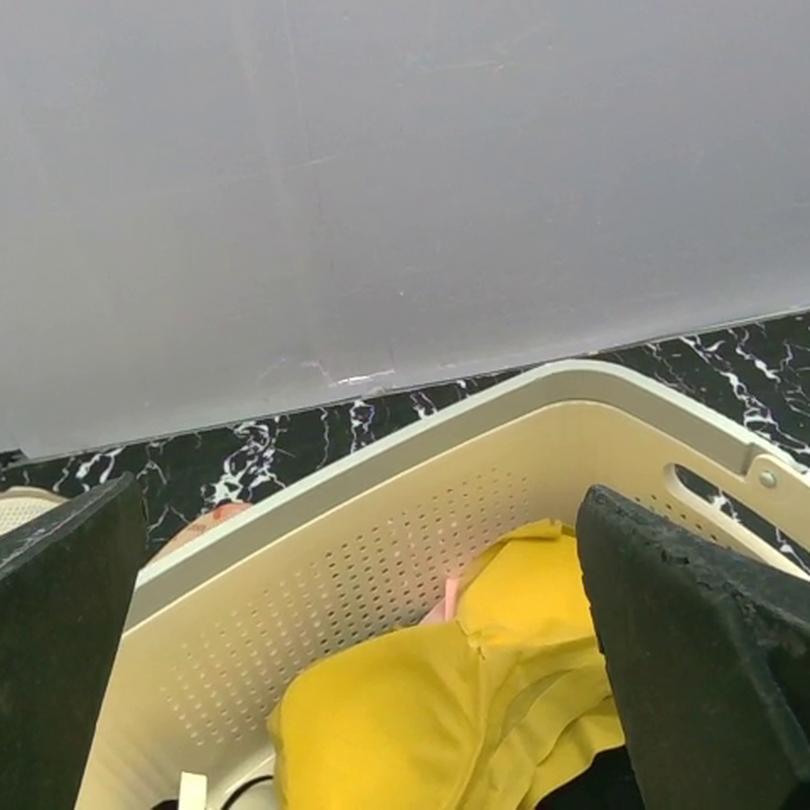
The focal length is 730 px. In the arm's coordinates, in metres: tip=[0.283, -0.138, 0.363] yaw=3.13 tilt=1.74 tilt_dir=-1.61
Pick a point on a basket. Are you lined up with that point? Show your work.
Basket: at (313, 574)
Where the gripper would land, going straight down: below the picture
Error right in the picture ≈ -0.066 m
Error up in the picture ≈ 0.153 m
Picture right, in the arm's axes = (cos(yaw), sin(yaw)) = (cos(3.13), sin(3.13)) = (-1.000, 0.012)
Picture up, in the arm's axes = (-sin(yaw), cos(yaw)) = (-0.012, -1.000)
Move = error right × picture right + error up × picture up = -0.066 × (-1.000, 0.012) + 0.153 × (-0.012, -1.000) = (0.064, -0.154) m
Target = tip + move = (0.283, -0.138) + (0.064, -0.154) = (0.347, -0.292) m
Length of the move = √(0.064² + (-0.154)²) = 0.167 m
Lined up (within 0.02 m)? 0.167 ≥ 0.02, so no
